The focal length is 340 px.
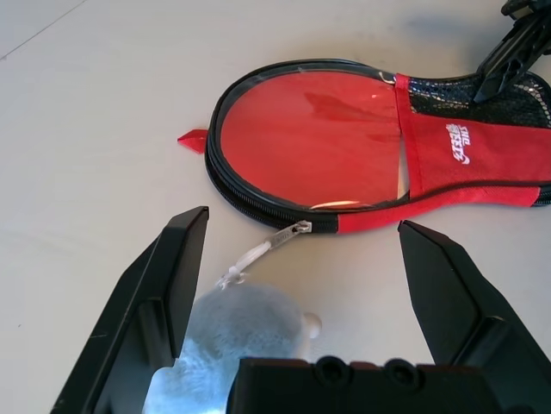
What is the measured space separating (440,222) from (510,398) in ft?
0.597

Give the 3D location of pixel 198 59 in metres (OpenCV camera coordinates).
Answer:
(-0.080, -0.156, 0.352)

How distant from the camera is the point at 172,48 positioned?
36.4cm

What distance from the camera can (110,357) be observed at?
64mm

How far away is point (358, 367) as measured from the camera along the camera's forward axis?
0.061 metres

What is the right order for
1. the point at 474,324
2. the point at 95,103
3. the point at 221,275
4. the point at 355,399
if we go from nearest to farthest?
the point at 355,399, the point at 474,324, the point at 221,275, the point at 95,103

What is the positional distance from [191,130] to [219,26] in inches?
6.69

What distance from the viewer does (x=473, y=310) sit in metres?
0.079

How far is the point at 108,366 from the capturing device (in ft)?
0.205

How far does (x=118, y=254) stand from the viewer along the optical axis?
23.5 centimetres

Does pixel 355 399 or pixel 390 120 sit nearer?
pixel 355 399

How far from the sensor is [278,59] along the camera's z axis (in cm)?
35.2

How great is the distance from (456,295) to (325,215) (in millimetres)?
141

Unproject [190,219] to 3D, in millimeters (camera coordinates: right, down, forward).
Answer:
(-27, 3, 109)

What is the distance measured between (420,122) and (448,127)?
0.020 meters

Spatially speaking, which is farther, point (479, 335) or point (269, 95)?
point (269, 95)

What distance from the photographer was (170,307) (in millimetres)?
81

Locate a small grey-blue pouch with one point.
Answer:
(228,331)
